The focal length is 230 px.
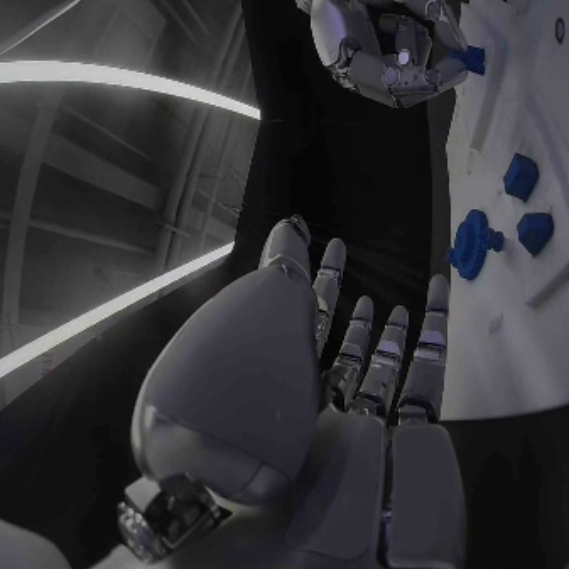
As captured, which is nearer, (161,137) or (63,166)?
(63,166)

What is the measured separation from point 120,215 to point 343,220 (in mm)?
1998

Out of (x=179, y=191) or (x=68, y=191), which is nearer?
(x=68, y=191)

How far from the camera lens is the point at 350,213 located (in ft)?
3.994

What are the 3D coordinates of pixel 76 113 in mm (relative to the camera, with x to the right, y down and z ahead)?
(-1683, -1082, 1148)

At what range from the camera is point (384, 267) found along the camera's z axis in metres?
1.120

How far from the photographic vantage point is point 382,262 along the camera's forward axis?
1127mm

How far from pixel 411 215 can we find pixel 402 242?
0.121m

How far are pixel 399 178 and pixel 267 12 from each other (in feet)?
3.422

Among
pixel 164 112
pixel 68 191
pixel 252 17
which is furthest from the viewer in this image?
pixel 164 112

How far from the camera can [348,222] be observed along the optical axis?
122.1 centimetres

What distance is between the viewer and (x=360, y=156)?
3.867ft

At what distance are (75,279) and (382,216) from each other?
8.345ft

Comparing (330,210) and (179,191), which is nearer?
(330,210)

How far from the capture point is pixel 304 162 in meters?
1.348

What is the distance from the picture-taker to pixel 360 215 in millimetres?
1191

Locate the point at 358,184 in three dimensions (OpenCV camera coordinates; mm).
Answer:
(421, -438, 1193)

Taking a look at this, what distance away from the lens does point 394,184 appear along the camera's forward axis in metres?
1.099

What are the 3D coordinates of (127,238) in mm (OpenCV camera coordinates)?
(-1574, -342, 1933)

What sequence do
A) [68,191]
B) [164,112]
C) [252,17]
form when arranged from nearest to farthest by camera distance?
[252,17] → [68,191] → [164,112]

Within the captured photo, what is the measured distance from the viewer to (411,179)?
1.050 metres

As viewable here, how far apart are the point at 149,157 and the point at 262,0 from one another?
165.7cm

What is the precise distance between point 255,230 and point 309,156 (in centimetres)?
52.6
